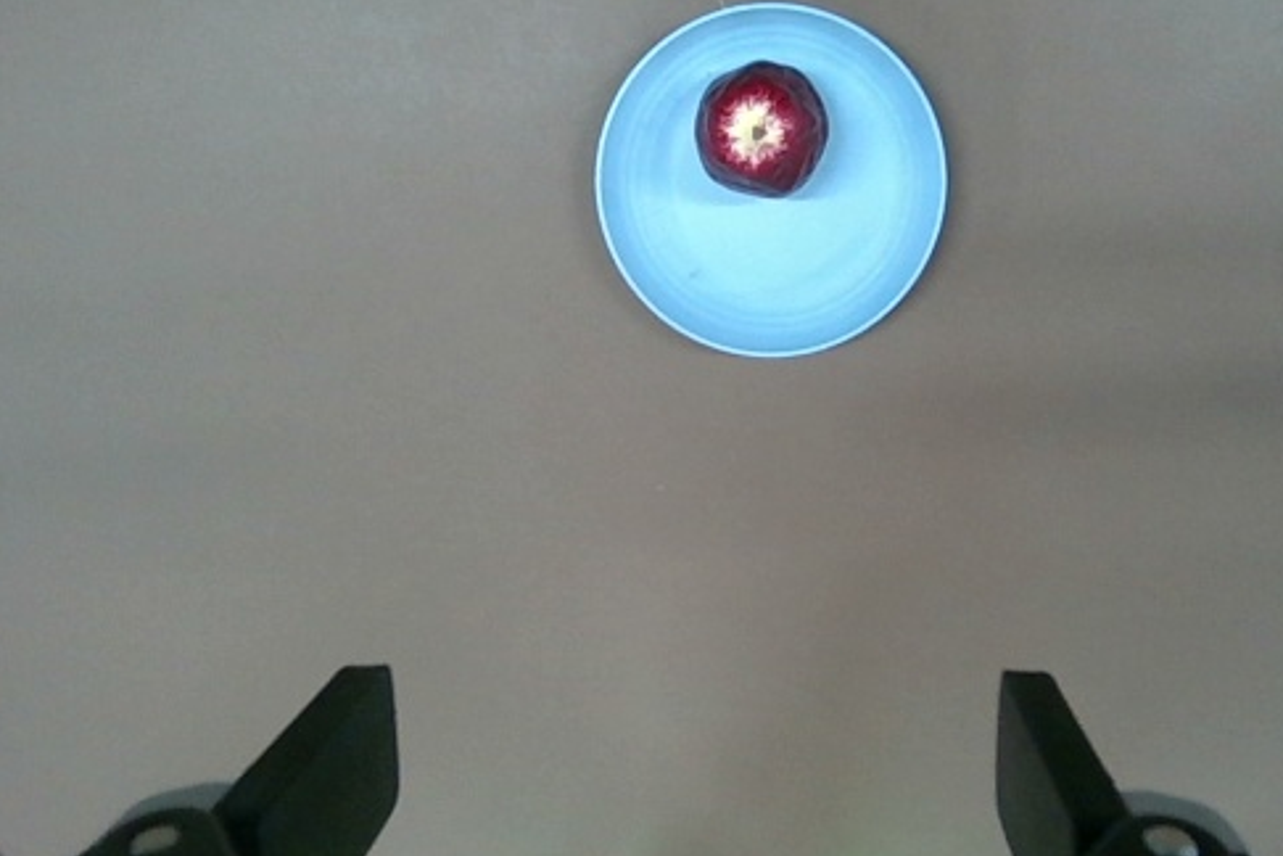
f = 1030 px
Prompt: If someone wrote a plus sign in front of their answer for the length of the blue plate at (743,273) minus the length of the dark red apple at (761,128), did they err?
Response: No

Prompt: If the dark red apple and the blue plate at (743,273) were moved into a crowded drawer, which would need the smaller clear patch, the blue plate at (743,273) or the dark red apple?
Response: The dark red apple

